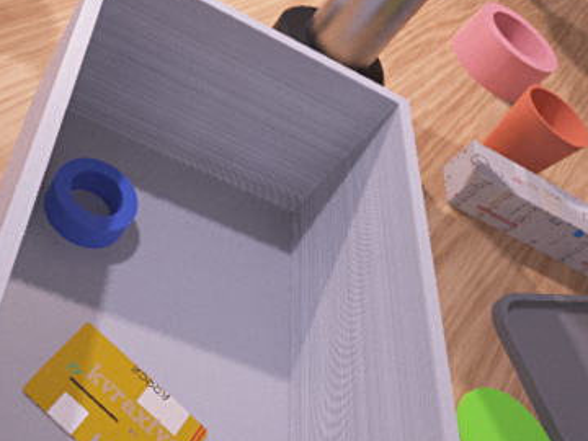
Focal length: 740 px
<question>depth of point <280, 20>
Measure in cm. Answer in JSON.</question>
<answer>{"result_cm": 61.5}</answer>
<question>Kindly provide the distance between the card at <118, 414> and point <280, 20>. Measure in cm. Answer in JSON.</question>
<answer>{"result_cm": 37.2}</answer>
<question>How far would I have to move to get from point <159, 178> to point <298, 330> in a straight line? Measure in cm. Answer in JSON.</question>
<answer>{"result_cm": 13.0}</answer>
